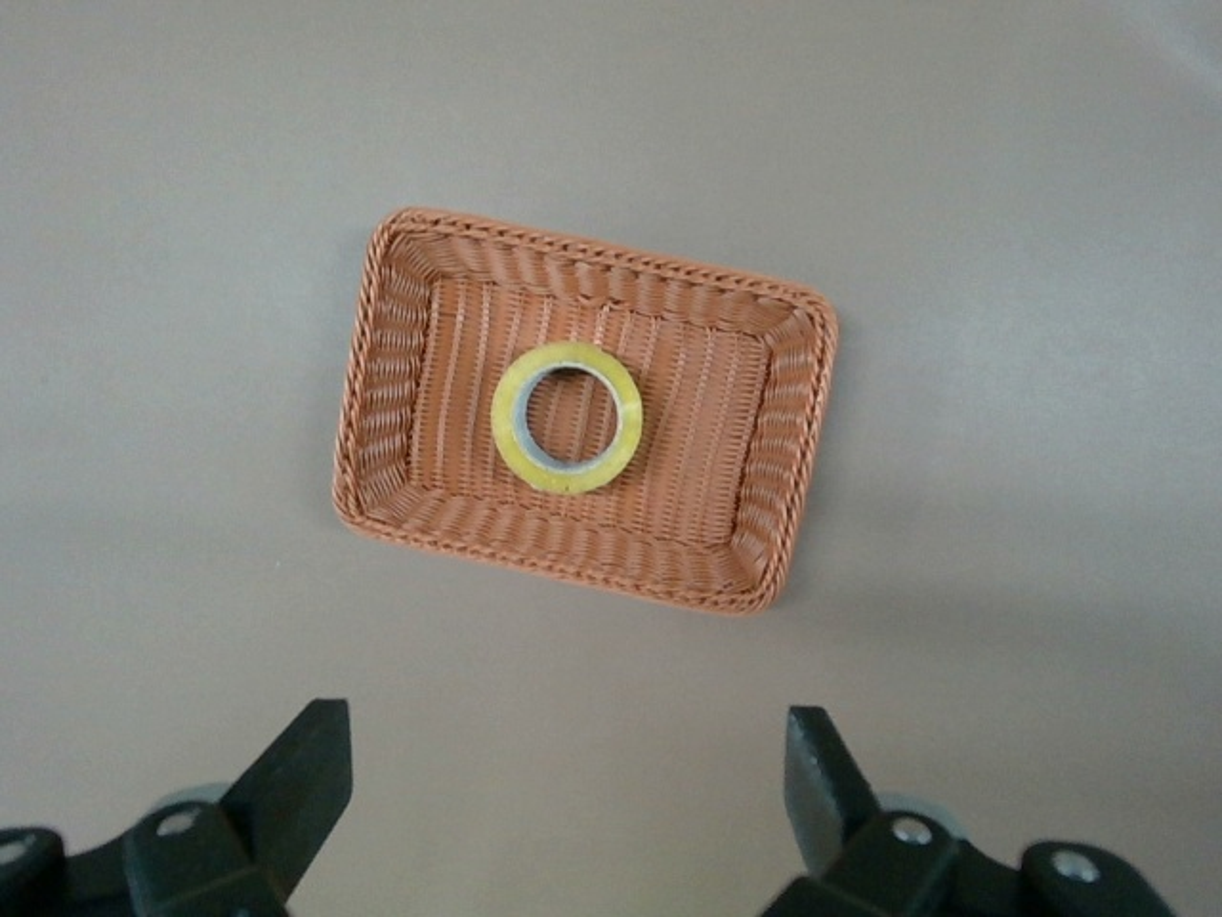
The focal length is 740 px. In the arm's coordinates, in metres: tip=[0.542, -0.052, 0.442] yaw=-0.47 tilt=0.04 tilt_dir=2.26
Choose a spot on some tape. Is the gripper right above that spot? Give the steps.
Tape: at (554, 476)
Where the gripper would land: (627, 504)
Error right in the picture ≈ -0.052 m
Error up in the picture ≈ 0.027 m
Picture right, in the arm's axes = (cos(yaw), sin(yaw)) = (cos(-0.47), sin(-0.47)) = (0.892, -0.453)
Picture up, in the arm's axes = (-sin(yaw), cos(yaw)) = (0.453, 0.892)
Move = error right × picture right + error up × picture up = -0.052 × (0.892, -0.453) + 0.027 × (0.453, 0.892) = (-0.034, 0.048) m
New position = tip + move = (0.542, -0.052) + (-0.034, 0.048) = (0.508, -0.004) m
Length of the move = √((-0.034)² + 0.048²) = 0.059 m
Lined up (within 0.02 m)? 0.059 ≥ 0.02, so no
